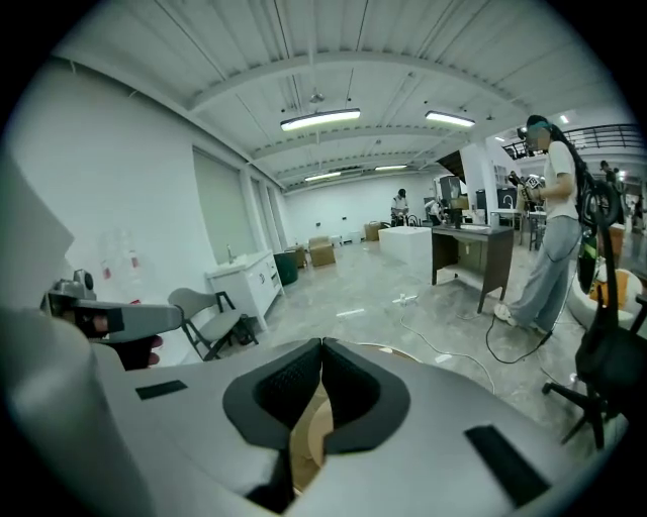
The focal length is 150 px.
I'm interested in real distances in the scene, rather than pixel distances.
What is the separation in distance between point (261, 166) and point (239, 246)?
221.3cm

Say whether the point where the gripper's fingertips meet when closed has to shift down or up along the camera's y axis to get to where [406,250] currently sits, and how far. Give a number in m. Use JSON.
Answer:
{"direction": "up", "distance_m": 0.258}

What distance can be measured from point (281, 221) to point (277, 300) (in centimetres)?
291.7

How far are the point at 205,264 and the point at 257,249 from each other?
1.77m

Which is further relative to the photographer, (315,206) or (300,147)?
(315,206)

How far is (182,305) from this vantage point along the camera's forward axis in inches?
39.87

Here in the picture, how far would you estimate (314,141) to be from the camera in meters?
2.69

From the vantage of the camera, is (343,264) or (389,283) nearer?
(389,283)

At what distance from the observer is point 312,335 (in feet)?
4.68

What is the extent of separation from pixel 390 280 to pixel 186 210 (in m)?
2.79

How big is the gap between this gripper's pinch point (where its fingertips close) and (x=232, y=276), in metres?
1.66

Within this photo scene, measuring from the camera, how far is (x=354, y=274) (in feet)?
9.14

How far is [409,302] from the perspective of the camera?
1560 millimetres

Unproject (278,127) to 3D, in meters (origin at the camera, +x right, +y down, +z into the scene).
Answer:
(-0.784, -2.387, 2.148)

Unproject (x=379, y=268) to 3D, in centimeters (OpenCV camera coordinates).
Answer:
(107.6, 12.0, 279.0)

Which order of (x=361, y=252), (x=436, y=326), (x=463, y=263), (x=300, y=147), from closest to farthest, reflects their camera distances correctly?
1. (x=436, y=326)
2. (x=463, y=263)
3. (x=300, y=147)
4. (x=361, y=252)

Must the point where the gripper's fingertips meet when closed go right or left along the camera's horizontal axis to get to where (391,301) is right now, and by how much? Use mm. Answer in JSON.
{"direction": "right", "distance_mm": 817}

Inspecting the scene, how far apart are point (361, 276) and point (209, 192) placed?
2.77m

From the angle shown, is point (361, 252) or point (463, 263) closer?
point (463, 263)

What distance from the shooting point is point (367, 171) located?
4.76m

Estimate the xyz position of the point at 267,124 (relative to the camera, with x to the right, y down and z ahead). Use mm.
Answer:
(-930, -2313, 1980)

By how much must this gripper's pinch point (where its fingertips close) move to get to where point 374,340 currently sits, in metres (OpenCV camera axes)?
(0.450, 0.623, 1.081)

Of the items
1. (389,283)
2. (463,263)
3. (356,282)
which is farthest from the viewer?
(356,282)

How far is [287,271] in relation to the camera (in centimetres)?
288.7

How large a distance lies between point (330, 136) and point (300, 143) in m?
0.63

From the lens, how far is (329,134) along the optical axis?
2.67 metres

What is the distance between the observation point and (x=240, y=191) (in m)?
2.77
